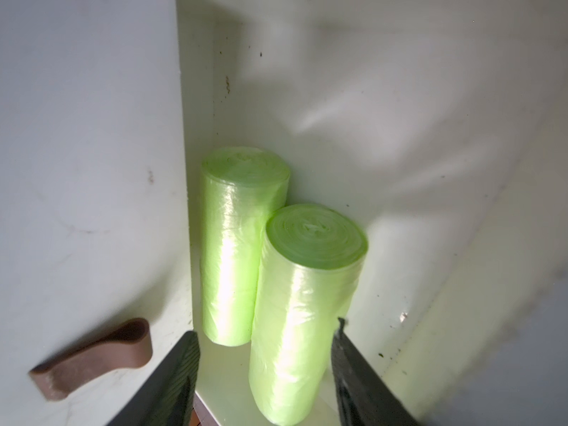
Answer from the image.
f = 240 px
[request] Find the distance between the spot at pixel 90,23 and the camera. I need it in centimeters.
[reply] 5.4
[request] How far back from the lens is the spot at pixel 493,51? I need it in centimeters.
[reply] 8.8
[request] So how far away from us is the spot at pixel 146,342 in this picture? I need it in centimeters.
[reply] 9.5
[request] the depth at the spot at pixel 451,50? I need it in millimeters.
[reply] 93
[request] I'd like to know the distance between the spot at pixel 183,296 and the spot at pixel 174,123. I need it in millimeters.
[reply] 84
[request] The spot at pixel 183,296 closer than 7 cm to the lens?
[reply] No
